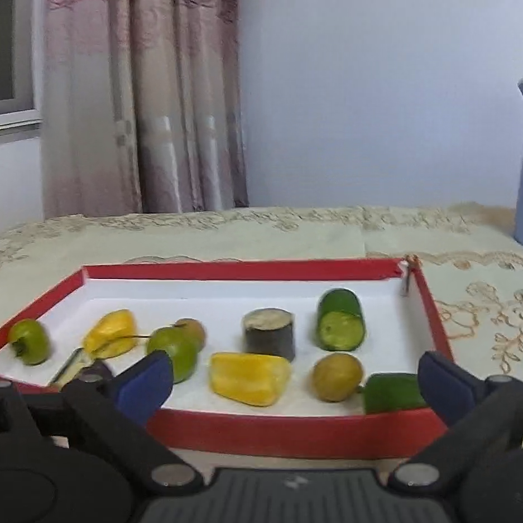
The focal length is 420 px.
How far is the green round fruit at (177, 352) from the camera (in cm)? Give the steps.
Physical size ~ 3.5 cm
Opposite edges: (156, 330), (194, 371)
Apparent size = sqrt((194 - 156)**2 + (371 - 330)**2) = 56 px
Distance from the camera = focal length * physical size / apparent size = 420 * 3.5 / 56 = 26.2 cm
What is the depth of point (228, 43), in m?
1.24
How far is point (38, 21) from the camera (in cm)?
83.9
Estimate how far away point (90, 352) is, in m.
0.27
